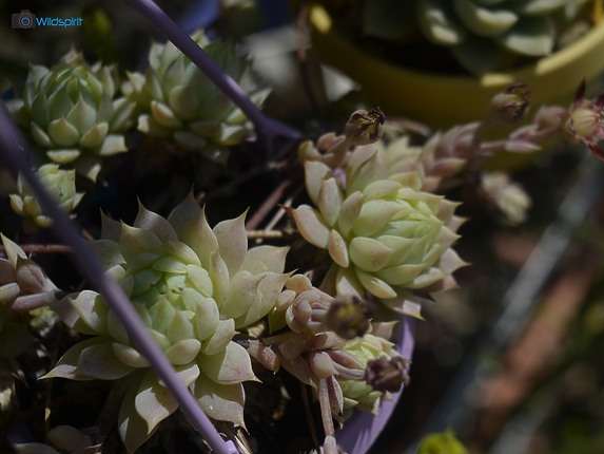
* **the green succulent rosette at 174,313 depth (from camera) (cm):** 30
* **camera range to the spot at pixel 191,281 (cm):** 31
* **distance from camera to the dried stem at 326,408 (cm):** 31
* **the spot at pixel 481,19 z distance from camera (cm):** 39
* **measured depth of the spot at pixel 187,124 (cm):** 35
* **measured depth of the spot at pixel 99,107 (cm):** 34
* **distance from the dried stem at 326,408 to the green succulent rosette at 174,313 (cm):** 5
